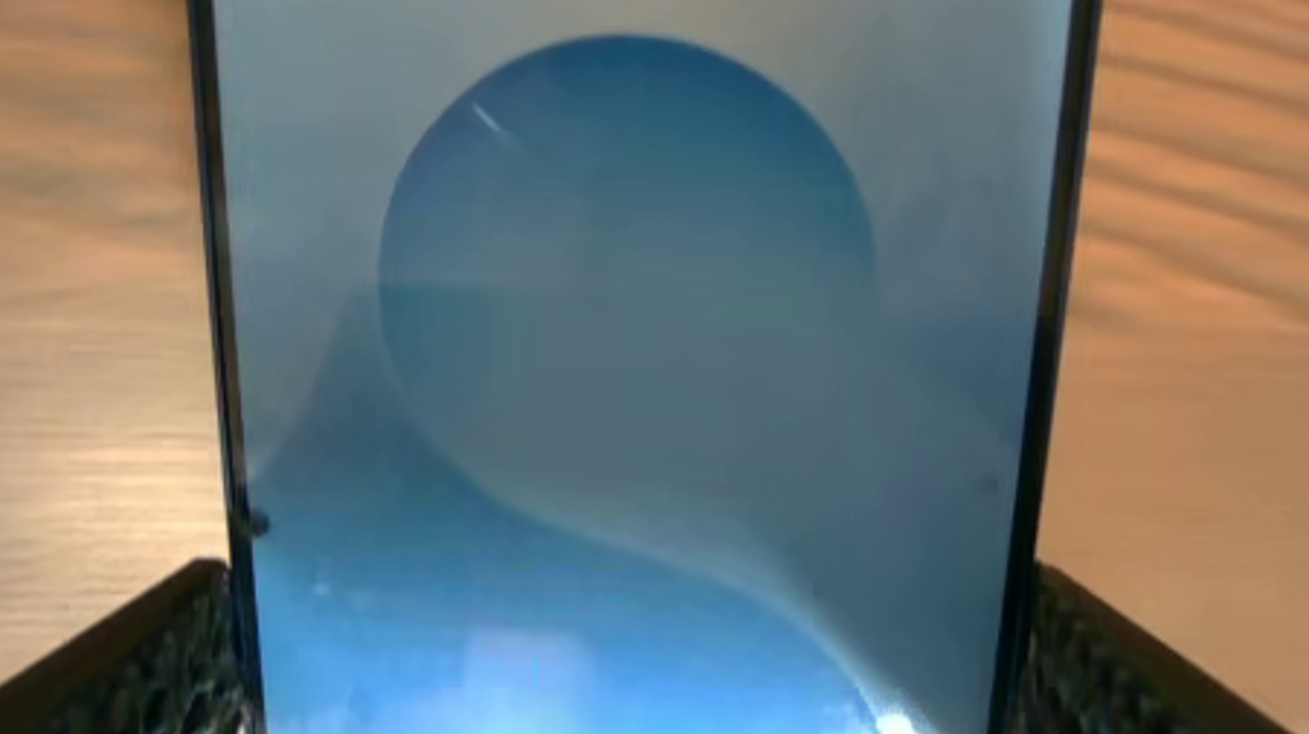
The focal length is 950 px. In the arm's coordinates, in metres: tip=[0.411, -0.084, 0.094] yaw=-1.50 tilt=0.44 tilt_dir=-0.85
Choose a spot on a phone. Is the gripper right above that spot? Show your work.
Phone: at (642, 15)
Spot straight below the gripper: (624, 615)
Gap right in the picture ~ -0.001 m
Gap up in the picture ~ 0.058 m
Picture right, in the arm's axes = (cos(yaw), sin(yaw)) = (cos(-1.50), sin(-1.50)) = (0.071, -0.997)
Picture up, in the arm's axes = (-sin(yaw), cos(yaw)) = (0.997, 0.071)
Move = gap right * picture right + gap up * picture up = -0.001 * (0.071, -0.997) + 0.058 * (0.997, 0.071) = (0.058, 0.005) m
Target = tip + move = (0.411, -0.084) + (0.058, 0.005) = (0.469, -0.079) m
Distance to move = sqrt(0.058**2 + 0.005**2) = 0.058 m
Lined up (within 0.02 m)? 0.058 >= 0.02, so no
